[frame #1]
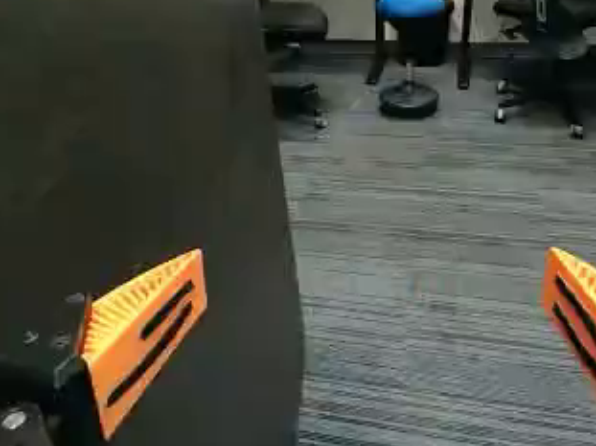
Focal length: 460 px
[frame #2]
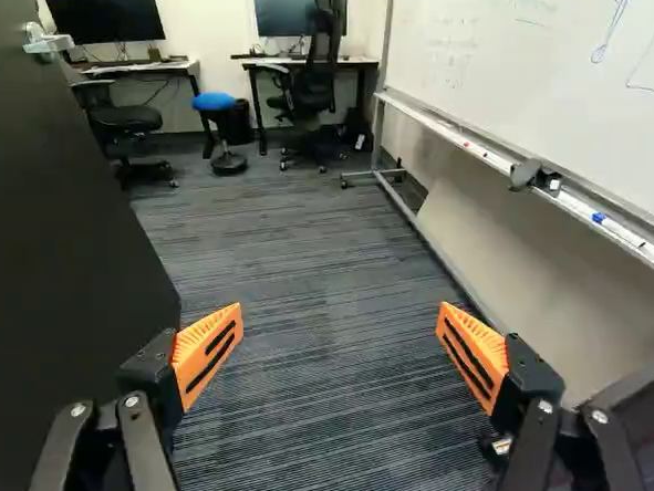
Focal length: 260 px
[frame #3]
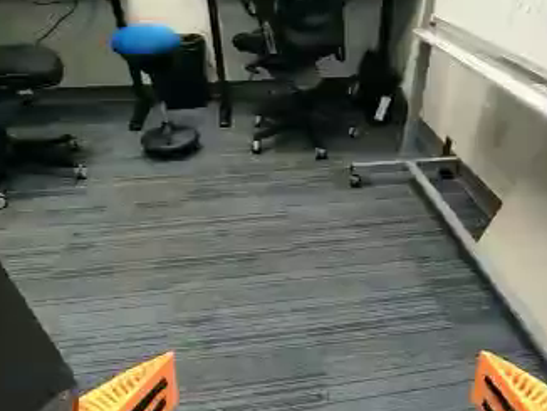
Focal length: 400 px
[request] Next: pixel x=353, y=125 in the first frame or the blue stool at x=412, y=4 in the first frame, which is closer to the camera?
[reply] The blue stool at x=412, y=4 in the first frame is closest.
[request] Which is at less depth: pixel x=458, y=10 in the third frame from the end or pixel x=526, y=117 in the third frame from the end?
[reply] Should be pixel x=526, y=117 in the third frame from the end.
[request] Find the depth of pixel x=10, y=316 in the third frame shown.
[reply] Roughly 0.85 m.
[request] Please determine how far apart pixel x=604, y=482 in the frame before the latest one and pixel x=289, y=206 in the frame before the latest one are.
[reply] Somewhere around 1.98 m.
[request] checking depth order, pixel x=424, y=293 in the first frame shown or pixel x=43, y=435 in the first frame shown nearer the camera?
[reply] It looks like pixel x=43, y=435 in the first frame shown is nearer.
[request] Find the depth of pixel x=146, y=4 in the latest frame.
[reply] Looks like 2.94 m.
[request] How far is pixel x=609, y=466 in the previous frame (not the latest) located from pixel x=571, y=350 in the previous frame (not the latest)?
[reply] Estimated: 1.07 m.
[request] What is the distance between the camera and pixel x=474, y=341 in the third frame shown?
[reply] 1.17 m, roughly.
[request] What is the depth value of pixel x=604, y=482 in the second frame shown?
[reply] 0.07 m, roughly.
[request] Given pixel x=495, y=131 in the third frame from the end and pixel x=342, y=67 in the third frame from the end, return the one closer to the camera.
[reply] Pixel x=495, y=131 in the third frame from the end is nearer the lens.
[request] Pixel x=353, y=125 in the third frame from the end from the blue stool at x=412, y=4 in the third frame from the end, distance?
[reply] The distance is about 0.67 m.
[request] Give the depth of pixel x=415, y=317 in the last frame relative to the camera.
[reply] Around 1.27 m.
